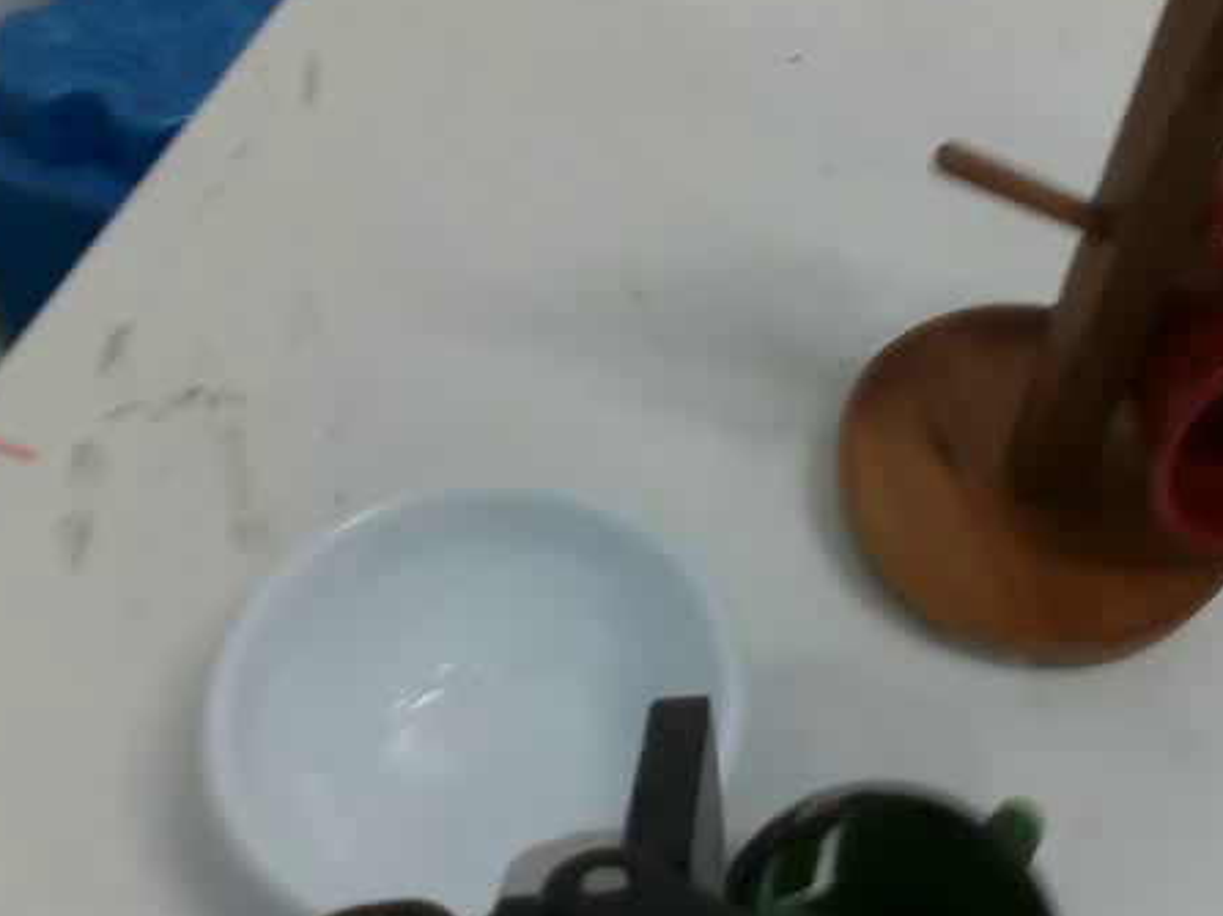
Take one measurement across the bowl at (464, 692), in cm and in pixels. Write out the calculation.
Actual size ≈ 15.8 cm
Opposite edges: (225, 835), (668, 560)
Size in pixels = √((668 − 225)² + (835 − 560)²) = 521 px
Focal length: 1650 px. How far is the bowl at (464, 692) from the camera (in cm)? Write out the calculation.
Depth = focal length × actual size ÷ size in pixels = 1650 × 15.8 ÷ 521 = 50.0 cm
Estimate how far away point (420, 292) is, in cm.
62.2
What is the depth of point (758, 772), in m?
0.525
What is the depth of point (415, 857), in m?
0.490
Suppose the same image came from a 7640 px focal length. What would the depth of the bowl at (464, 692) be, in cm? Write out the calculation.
Depth = focal length × actual size ÷ size in pixels = 7640 × 15.8 ÷ 521 = 231.7 cm
